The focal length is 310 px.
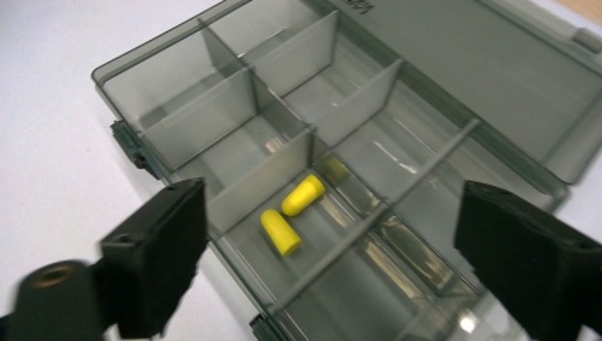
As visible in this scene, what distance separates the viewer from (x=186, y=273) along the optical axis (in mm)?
76

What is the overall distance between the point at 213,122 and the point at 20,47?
0.173 meters

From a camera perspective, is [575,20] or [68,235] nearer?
[68,235]

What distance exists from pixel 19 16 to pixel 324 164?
26.3 cm

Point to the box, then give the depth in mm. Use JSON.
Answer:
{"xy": [176, 85], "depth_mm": 195}

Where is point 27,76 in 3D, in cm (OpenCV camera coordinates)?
(-18.7, -6.5, 21.0)

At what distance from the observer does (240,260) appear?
16.0cm

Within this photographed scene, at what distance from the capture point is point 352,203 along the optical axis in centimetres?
16.5

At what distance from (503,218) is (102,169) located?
0.198 metres

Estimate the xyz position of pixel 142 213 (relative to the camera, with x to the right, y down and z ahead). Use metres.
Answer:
(-0.035, 0.010, 0.068)

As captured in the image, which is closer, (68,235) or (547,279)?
(547,279)

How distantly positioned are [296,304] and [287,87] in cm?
12.6

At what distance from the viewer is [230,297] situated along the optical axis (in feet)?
0.500

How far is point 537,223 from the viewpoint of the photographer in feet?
0.218

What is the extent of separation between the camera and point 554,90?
0.200m

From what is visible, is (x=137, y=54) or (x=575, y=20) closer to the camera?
(x=137, y=54)

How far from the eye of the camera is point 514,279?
7.1 centimetres

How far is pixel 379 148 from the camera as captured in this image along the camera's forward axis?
0.185 m
